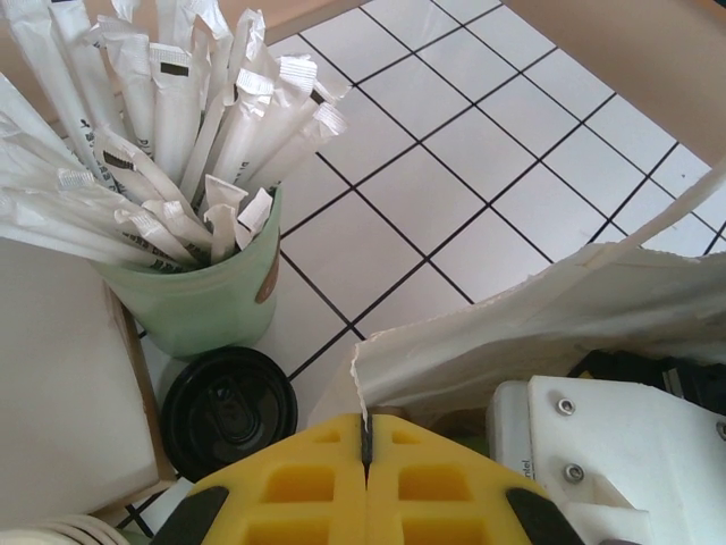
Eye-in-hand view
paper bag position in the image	column 545, row 329
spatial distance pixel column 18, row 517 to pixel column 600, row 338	31.2 centimeters
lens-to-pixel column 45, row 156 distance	16.7 centimeters
